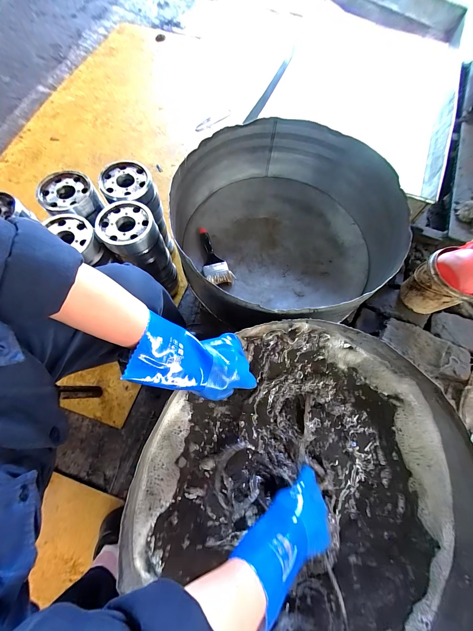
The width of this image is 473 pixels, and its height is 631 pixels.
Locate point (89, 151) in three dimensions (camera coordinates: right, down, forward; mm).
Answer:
(-642, -719, 1063)

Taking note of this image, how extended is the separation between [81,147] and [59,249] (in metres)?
1.171

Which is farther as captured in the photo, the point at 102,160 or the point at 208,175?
the point at 102,160

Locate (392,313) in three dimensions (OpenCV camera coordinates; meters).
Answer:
(0.524, -0.005, 0.819)

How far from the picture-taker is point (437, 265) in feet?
2.352

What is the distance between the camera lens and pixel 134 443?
72.2cm

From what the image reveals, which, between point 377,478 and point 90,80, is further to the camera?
point 90,80

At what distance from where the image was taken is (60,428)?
363 mm

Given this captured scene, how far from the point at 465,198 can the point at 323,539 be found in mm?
1188

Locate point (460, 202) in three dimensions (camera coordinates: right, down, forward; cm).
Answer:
(81.8, -41.2, 88.6)

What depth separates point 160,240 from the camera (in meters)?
0.663

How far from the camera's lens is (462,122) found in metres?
1.040

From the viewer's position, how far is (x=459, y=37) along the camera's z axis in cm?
125.1

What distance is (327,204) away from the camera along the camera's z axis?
0.797 metres

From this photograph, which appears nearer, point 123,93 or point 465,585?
point 465,585

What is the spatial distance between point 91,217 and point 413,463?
3.010ft

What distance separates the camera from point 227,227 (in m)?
0.773

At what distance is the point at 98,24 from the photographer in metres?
1.227

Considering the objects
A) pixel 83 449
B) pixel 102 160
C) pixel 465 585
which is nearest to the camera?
pixel 465 585

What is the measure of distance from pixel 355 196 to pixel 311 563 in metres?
0.854

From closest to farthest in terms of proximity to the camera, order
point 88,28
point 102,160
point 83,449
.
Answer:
1. point 83,449
2. point 102,160
3. point 88,28

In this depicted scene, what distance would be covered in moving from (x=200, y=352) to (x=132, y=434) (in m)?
0.519

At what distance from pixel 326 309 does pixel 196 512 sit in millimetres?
441
